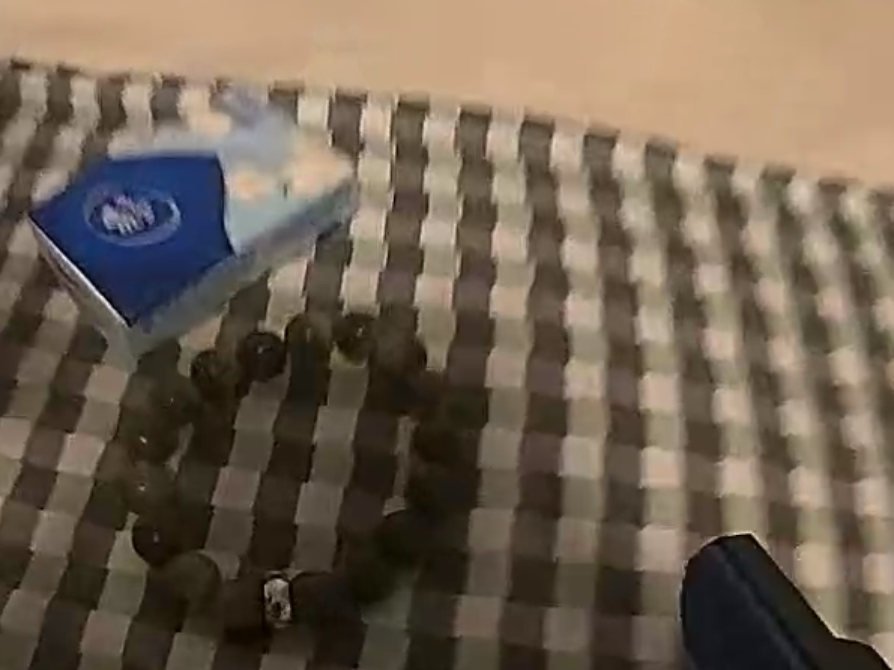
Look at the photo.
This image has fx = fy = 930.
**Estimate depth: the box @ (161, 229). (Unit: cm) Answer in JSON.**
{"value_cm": 22.2}

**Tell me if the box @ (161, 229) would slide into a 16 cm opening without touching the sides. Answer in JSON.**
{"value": true}

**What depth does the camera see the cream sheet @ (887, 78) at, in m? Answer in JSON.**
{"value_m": 0.302}

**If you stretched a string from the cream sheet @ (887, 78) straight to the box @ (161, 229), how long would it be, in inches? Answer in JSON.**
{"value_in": 10.9}

